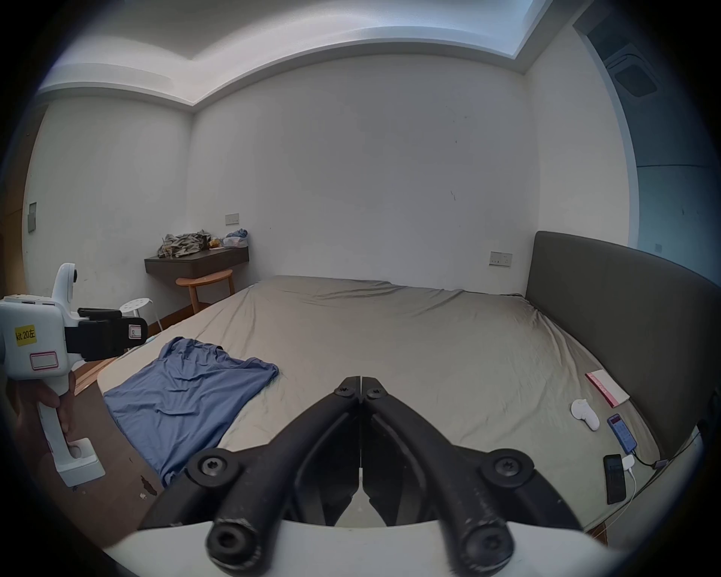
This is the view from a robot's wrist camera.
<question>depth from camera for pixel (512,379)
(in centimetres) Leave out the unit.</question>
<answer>53.8</answer>
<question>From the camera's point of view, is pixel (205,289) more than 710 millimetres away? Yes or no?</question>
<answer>yes</answer>
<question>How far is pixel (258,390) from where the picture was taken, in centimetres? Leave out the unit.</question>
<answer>50.9</answer>
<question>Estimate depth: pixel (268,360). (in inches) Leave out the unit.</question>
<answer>25.5</answer>
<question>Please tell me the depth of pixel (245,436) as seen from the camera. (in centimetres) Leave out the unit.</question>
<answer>36.0</answer>
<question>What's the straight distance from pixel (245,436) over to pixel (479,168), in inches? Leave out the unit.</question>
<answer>68.3</answer>
